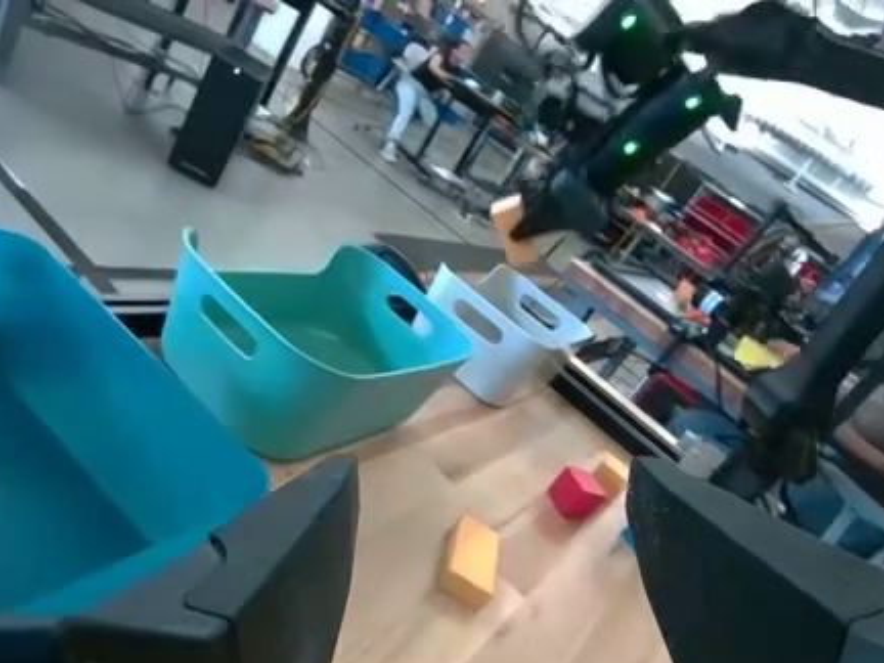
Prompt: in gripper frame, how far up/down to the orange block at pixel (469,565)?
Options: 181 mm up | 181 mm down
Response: 181 mm down

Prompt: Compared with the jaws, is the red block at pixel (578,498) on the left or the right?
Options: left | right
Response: right

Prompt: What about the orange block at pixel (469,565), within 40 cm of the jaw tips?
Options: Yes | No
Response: Yes

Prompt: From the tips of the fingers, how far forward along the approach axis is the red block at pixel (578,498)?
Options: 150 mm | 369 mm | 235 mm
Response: 369 mm

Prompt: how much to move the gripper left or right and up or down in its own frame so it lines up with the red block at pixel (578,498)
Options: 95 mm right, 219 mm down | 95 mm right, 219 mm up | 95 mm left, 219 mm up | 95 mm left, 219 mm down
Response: 95 mm right, 219 mm down

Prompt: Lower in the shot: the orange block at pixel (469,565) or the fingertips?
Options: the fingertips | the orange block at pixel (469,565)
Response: the orange block at pixel (469,565)

